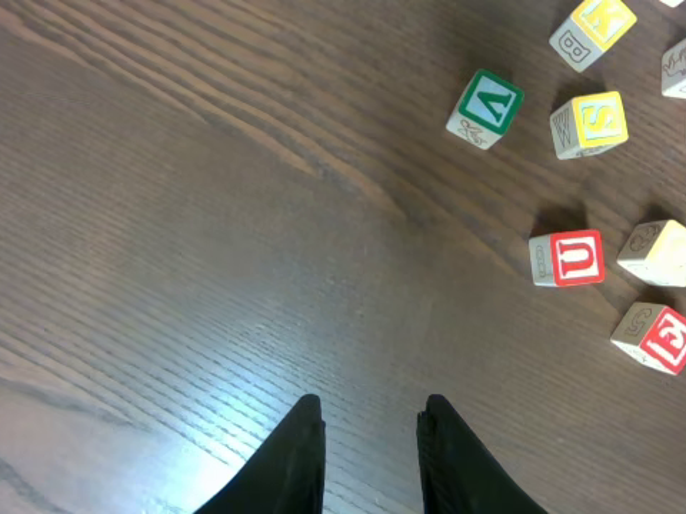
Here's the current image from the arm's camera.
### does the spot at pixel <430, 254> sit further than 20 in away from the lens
no

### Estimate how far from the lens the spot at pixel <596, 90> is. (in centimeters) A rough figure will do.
The depth is 29 cm.

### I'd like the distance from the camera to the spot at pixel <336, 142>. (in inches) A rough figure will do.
The spot at pixel <336, 142> sits about 11 in away.

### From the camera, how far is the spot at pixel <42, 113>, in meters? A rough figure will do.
The spot at pixel <42, 113> sits about 0.29 m away.

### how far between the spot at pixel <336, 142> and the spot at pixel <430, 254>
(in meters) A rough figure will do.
Around 0.09 m, point to point.

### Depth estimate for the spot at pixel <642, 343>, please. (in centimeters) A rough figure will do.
Its depth is about 26 cm.

